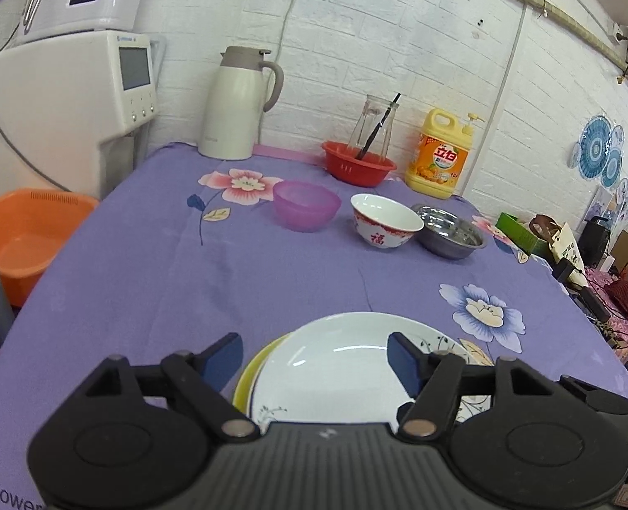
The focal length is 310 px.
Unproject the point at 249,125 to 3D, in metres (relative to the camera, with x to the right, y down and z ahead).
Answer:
(-0.140, -0.276, 0.612)

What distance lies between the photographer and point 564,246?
82.8cm

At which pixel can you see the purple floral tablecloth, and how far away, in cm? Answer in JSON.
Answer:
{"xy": [196, 277], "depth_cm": 29.1}

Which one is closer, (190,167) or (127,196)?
(127,196)

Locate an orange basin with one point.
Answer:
(25, 235)

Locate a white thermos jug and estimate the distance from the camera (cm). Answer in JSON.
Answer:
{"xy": [237, 107], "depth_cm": 57.3}

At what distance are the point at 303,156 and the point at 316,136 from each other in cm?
6.9

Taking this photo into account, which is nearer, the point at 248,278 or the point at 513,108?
the point at 248,278

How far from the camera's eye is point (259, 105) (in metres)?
0.602

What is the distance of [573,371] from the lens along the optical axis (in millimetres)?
285

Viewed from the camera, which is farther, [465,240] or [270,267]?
[465,240]

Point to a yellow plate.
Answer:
(255, 372)

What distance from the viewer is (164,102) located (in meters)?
0.642

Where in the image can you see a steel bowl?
[452,232]

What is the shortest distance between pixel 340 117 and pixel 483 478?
80.7 centimetres

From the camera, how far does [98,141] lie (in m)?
0.458

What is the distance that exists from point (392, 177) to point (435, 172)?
125 millimetres

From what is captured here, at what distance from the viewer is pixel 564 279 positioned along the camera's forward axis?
2.193 feet

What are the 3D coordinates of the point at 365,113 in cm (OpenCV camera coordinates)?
(10.7, -30.3, 60.6)

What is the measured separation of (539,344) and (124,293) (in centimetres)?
49.3

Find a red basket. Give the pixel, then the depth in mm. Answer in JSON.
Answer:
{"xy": [358, 163], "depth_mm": 620}

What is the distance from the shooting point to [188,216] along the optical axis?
38.5cm

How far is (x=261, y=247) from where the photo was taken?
36.4cm
